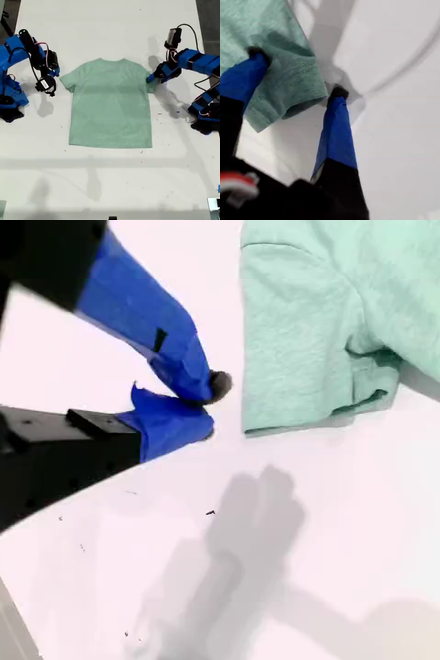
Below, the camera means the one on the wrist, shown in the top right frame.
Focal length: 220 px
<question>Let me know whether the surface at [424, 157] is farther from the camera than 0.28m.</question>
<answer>no</answer>
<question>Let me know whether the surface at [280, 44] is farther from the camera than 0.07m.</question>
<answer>yes</answer>
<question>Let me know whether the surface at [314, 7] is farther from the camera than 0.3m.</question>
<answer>no</answer>
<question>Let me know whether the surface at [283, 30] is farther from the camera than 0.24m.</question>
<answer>no</answer>
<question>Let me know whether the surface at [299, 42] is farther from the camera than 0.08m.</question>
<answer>yes</answer>
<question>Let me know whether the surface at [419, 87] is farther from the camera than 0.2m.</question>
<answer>no</answer>
